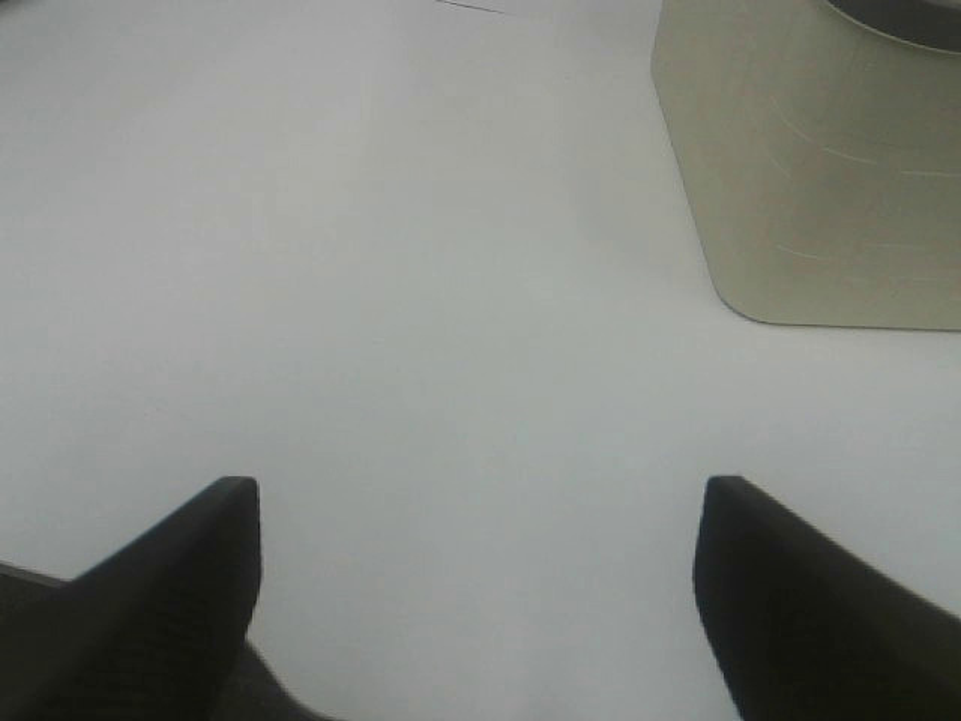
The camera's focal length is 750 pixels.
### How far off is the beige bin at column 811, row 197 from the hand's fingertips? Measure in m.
roughly 0.33 m

